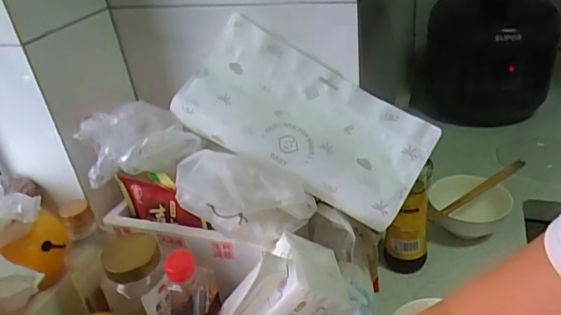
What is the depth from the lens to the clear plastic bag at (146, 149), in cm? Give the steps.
Edge pixels: (73, 135), (202, 146)
Real span across the line of sight ≈ 16.7 cm
Span in pixels = √((202 − 73)² + (146 − 135)²) = 129 px
Focal length ≈ 460 px
Distance = focal length × real span / span in pixels = 460 × 16.7 / 129 = 59.6 cm
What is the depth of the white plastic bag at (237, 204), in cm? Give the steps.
Edge pixels: (175, 178), (315, 212)
Real span across the line of sight ≈ 17.5 cm
Span in pixels = √((315 − 175)² + (212 − 178)²) = 144 px
Distance = focal length × real span / span in pixels = 460 × 17.5 / 144 = 55.9 cm
